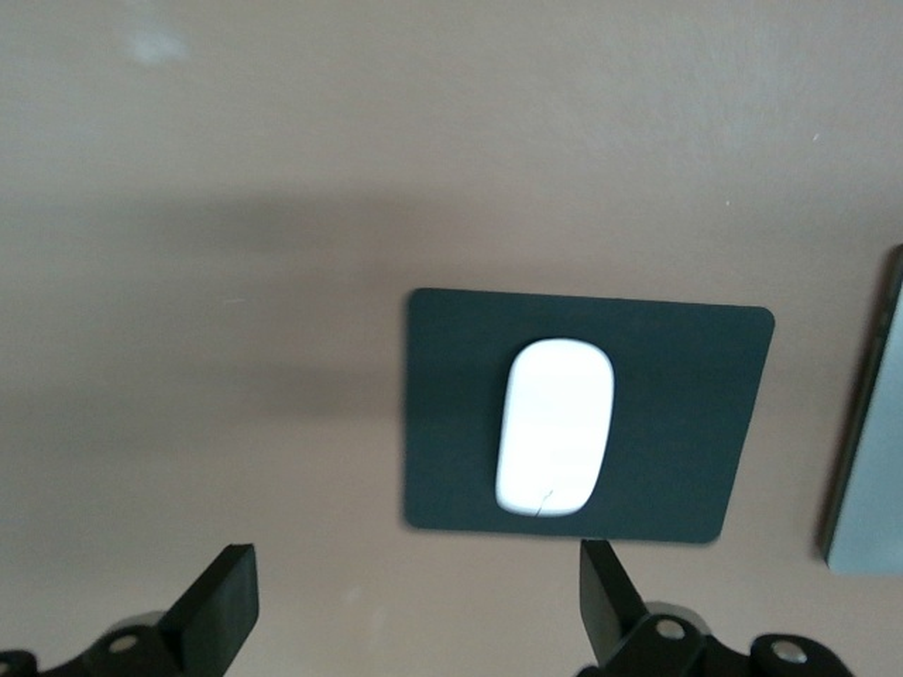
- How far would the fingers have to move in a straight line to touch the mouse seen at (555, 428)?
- Approx. 16.2 cm
